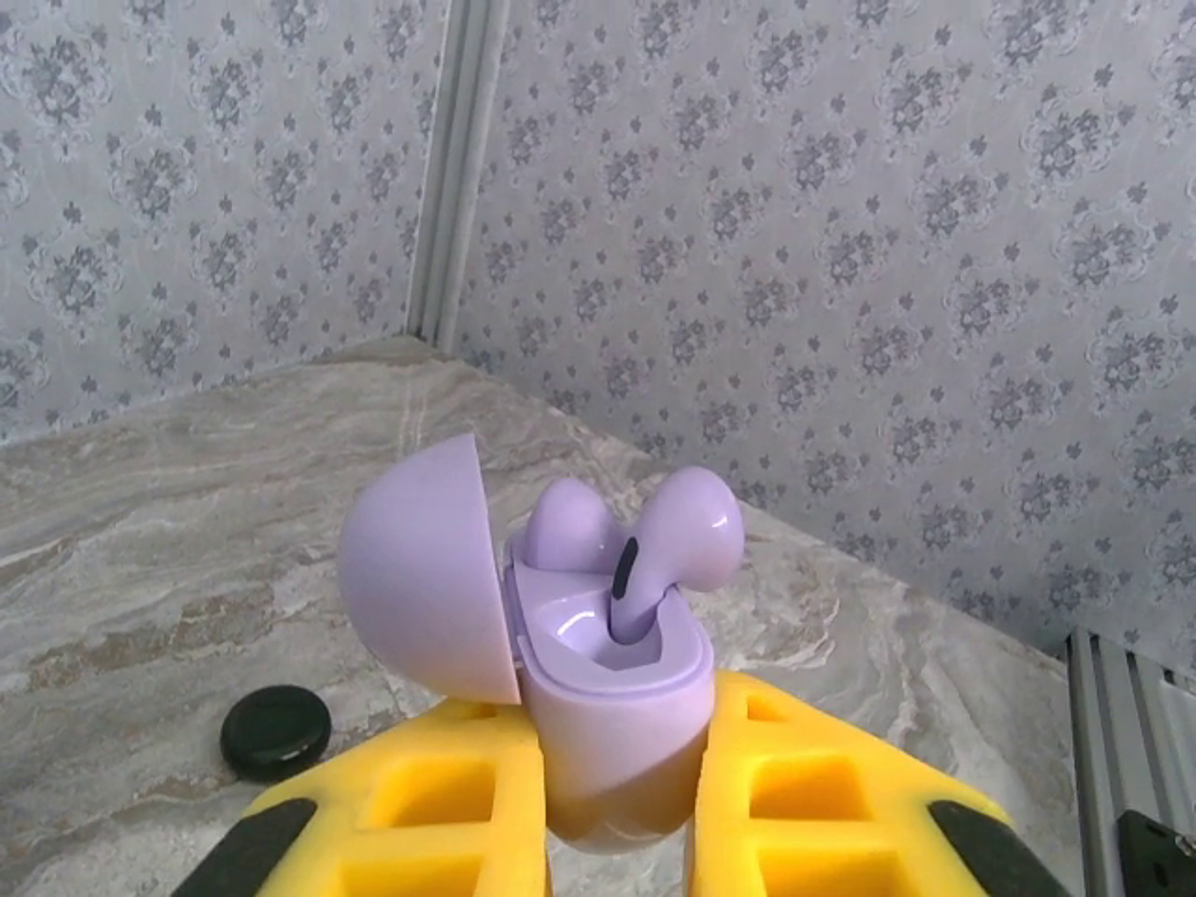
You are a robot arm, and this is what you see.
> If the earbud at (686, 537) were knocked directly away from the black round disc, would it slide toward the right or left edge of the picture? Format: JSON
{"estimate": "right"}
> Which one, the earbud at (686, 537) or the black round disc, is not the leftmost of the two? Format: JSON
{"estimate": "the earbud"}
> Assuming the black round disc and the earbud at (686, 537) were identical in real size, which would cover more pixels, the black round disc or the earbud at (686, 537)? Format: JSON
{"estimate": "the earbud"}
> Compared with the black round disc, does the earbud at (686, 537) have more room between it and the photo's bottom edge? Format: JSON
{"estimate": "yes"}
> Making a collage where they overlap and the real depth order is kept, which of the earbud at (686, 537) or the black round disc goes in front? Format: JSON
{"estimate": "the earbud"}
